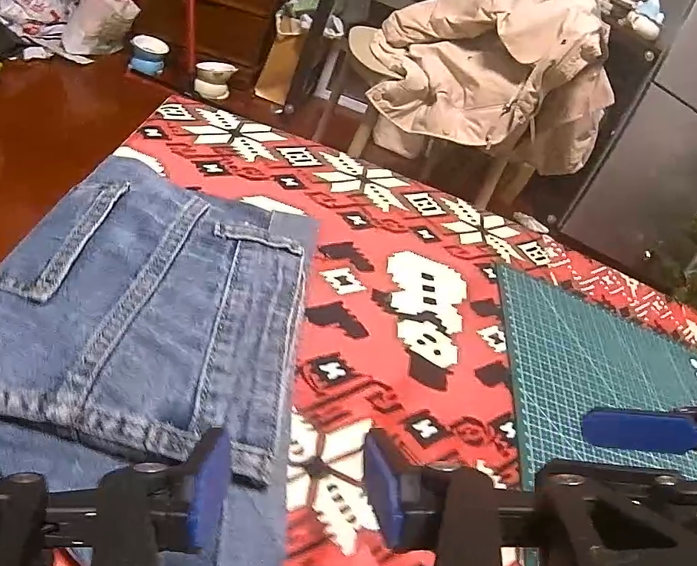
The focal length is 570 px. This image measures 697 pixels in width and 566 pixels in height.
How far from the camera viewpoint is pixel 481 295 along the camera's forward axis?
47.4 centimetres

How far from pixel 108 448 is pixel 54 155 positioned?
1.230 meters

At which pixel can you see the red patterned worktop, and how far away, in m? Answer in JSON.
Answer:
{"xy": [422, 251], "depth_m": 0.490}

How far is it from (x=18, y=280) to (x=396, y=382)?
0.765 feet

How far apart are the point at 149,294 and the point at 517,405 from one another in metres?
0.257

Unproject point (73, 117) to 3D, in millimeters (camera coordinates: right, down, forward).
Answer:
(-735, -458, 1375)

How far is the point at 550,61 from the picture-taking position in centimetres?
96.5

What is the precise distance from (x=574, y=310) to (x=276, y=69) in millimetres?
1458

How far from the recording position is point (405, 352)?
38.2cm

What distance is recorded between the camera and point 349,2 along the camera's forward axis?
168.1 centimetres

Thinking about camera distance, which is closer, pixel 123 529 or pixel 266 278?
pixel 123 529

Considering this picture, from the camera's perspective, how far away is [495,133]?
1064 millimetres

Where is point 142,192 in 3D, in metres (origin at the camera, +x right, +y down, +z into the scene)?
(-0.135, -0.061, 0.356)

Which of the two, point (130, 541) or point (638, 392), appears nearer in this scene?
point (130, 541)

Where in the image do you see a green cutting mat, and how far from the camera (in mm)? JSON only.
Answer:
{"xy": [593, 357], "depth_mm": 469}

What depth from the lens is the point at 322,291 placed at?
15.82 inches

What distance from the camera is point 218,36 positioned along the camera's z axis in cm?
167.0

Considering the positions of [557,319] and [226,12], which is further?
[226,12]

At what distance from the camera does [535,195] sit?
187.1cm
